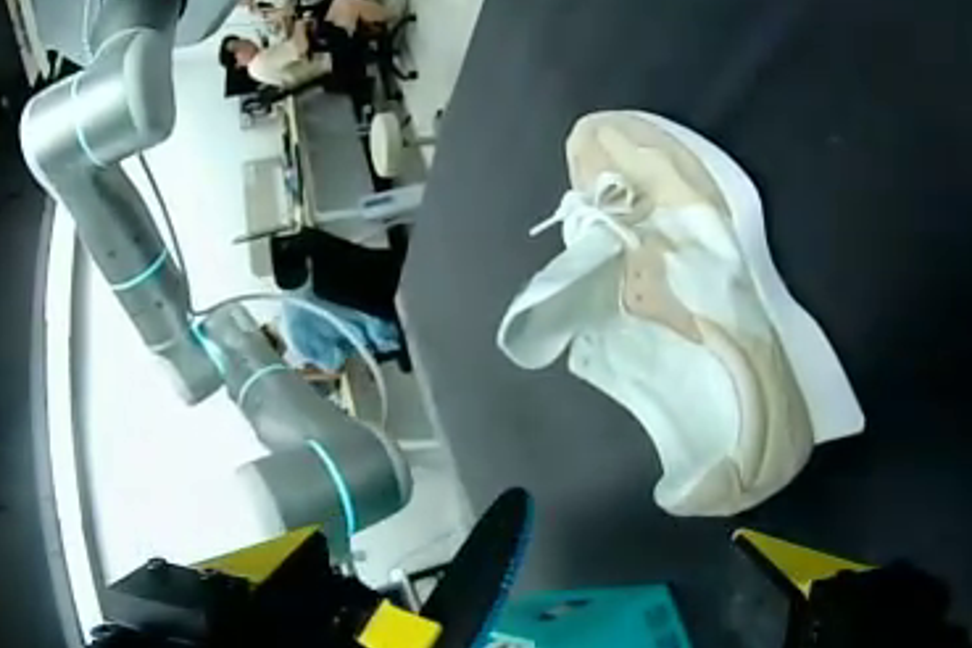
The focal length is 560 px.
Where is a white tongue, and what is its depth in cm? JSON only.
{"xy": [567, 296], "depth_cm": 28.0}
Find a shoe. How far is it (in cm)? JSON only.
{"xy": [667, 301], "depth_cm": 27.5}
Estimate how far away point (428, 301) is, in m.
0.996
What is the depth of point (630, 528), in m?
0.524
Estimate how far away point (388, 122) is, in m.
2.517
